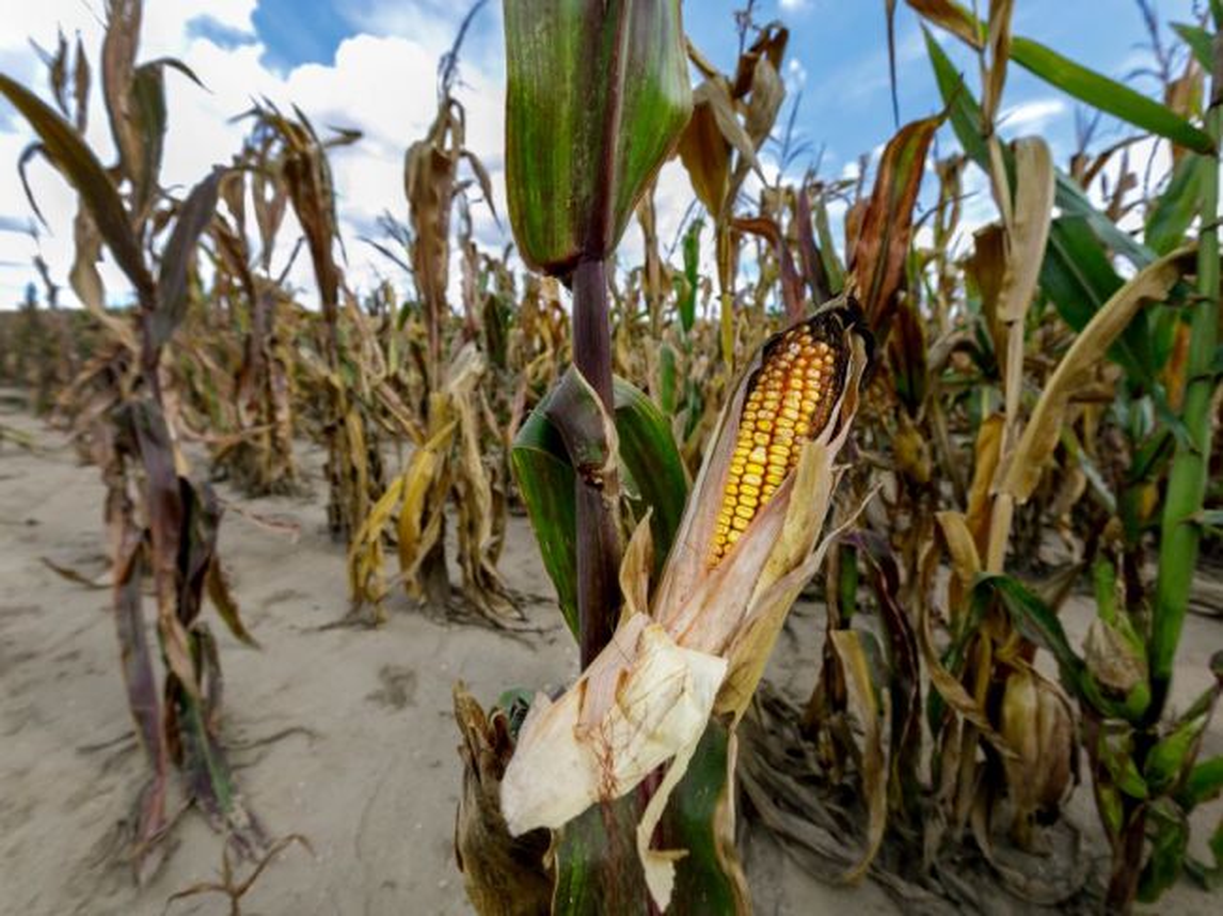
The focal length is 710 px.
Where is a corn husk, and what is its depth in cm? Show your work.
Position in the image: (682, 638)
Edges: (563, 824), (862, 339)
Size in pixels = sqrt((862 - 563)^2 + (824 - 339)^2) = 570 px
Real size ≈ 25.1 cm
Distance = focal length * real size / size in pixels = 710 * 25.1 / 570 = 31.3 cm
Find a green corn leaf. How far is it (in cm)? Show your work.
Position in the image: (557, 484)
Edges: (539, 542), (663, 416)
Size in pixels = sqrt((663 - 539)^2 + (542 - 416)^2) = 177 px
Real size ≈ 10.0 cm
Distance = focal length * real size / size in pixels = 710 * 10.0 / 177 = 40.1 cm
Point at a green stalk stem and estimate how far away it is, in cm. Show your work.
Position in the image: (1195, 426)
Edges: (1156, 719), (1218, 47)
Size in pixels = sqrt((1218 - 1156)^2 + (719 - 47)^2) = 675 px
Real size ≈ 53.4 cm
Distance = focal length * real size / size in pixels = 710 * 53.4 / 675 = 56.2 cm
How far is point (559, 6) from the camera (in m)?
0.304
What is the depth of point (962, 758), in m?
0.673
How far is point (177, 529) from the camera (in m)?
0.681
